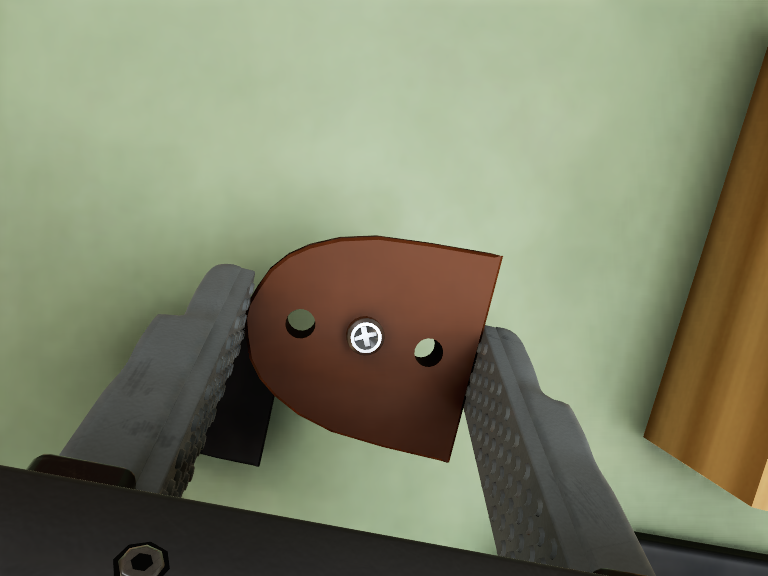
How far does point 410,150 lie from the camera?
252 millimetres

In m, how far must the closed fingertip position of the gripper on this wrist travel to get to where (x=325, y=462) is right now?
0.13

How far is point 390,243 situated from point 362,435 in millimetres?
48

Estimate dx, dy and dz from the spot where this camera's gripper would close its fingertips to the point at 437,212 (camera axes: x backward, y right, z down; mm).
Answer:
(-104, 28, -43)

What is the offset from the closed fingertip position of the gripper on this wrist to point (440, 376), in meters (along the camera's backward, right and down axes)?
(0.004, 0.019, 0.011)

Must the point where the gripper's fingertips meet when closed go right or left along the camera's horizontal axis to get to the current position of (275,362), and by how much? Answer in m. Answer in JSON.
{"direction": "left", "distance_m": 0.020}

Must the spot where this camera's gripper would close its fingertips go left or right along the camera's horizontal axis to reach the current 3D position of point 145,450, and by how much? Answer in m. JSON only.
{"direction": "left", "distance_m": 0.027}

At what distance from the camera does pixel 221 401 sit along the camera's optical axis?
0.24 metres

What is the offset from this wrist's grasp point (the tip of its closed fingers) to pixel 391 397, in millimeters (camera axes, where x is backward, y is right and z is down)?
(5, 7, 16)

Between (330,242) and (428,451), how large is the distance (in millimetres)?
57

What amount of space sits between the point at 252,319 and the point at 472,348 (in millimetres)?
54

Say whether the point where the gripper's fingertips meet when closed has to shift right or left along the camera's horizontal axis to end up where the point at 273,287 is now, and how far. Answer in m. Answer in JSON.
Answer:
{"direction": "left", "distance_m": 0.021}

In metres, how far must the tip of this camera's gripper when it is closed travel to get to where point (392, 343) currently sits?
0.01

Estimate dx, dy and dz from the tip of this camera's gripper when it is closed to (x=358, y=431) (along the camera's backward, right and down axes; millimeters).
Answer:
(5, -1, 24)

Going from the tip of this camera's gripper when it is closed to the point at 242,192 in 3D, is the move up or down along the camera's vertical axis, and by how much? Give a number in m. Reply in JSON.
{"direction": "up", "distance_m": 0.050}

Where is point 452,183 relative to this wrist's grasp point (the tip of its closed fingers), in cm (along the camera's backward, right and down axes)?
(-10.3, 3.5, -5.5)

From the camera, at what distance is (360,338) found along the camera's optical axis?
14.4 centimetres

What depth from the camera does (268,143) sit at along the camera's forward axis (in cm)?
24.5

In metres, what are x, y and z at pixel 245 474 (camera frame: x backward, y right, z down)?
(-0.258, -0.059, 0.080)

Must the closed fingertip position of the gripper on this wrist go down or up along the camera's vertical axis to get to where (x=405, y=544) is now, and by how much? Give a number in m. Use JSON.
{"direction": "down", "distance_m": 0.016}
